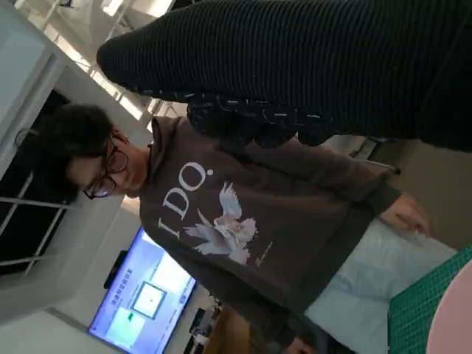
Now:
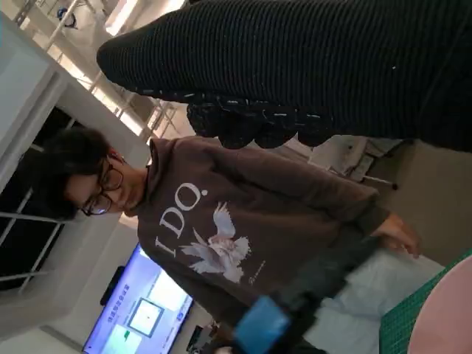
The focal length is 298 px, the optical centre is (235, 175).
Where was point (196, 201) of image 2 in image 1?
[201, 181]
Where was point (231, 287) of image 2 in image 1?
[238, 269]
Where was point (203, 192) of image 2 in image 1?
[209, 172]
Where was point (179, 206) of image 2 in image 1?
[183, 187]
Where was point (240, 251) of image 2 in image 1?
[246, 233]
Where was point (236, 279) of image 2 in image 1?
[242, 260]
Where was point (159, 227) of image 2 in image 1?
[162, 208]
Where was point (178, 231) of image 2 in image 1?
[182, 212]
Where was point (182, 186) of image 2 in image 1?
[186, 166]
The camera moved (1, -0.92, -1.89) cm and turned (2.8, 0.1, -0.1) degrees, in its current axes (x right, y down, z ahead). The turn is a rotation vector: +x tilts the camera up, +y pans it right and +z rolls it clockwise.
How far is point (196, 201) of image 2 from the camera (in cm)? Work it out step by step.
In image 1: (201, 181)
Lens distortion: small
Without the rotation = (201, 181) rotated by (-2.8, -0.1, 0.1) degrees = (200, 196)
Disparity in y = 196 - 201 = -5 px, too small to triangulate
Depth by eye ~ 64.6 cm
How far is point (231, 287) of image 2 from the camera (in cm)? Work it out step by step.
In image 1: (238, 269)
Lens distortion: small
Without the rotation = (238, 269) rotated by (-2.8, -0.1, 0.1) degrees = (237, 285)
Disparity in x = 237 - 231 = 6 px, too small to triangulate
Depth by eye ~ 62.0 cm
